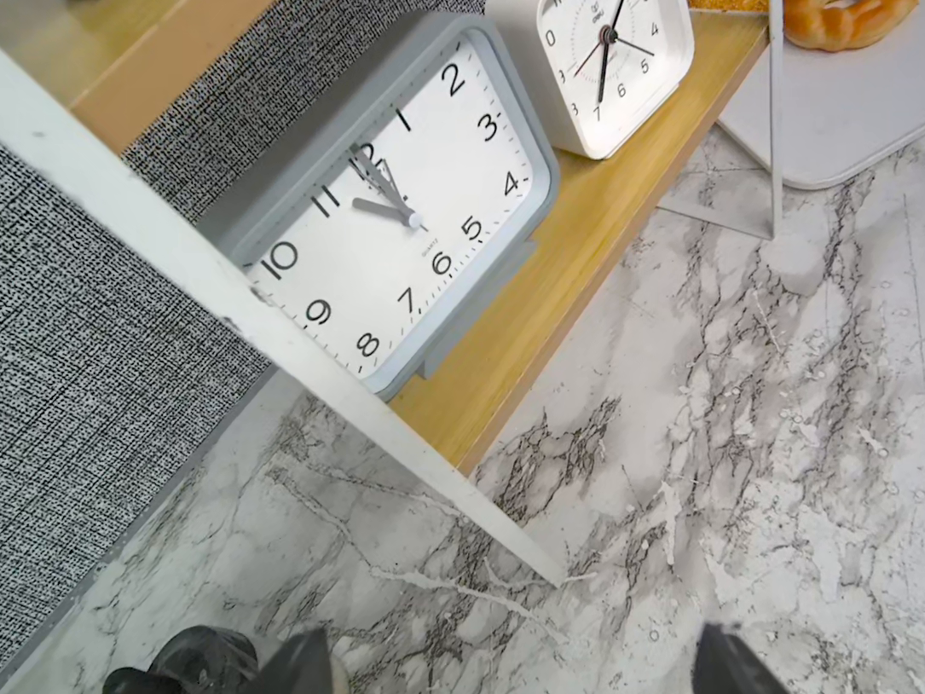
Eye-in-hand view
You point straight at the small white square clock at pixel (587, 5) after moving 3.9 cm right and 9.6 cm up.
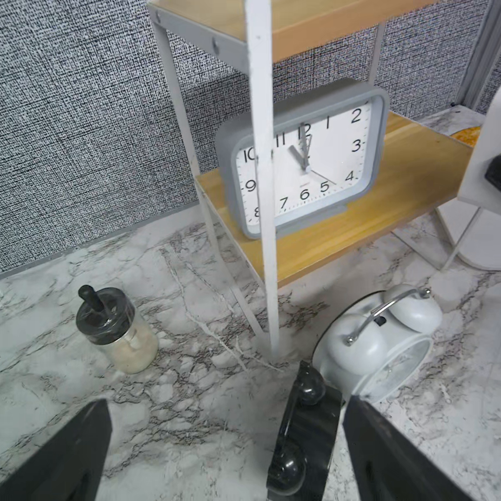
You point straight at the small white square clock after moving 9.0 cm right and 7.6 cm up.
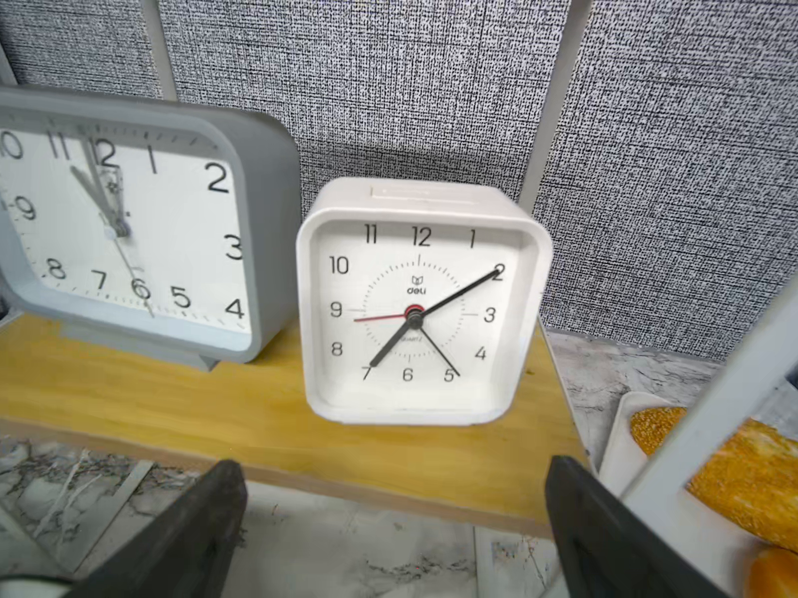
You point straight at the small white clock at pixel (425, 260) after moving 0.9 cm right and 4.5 cm up.
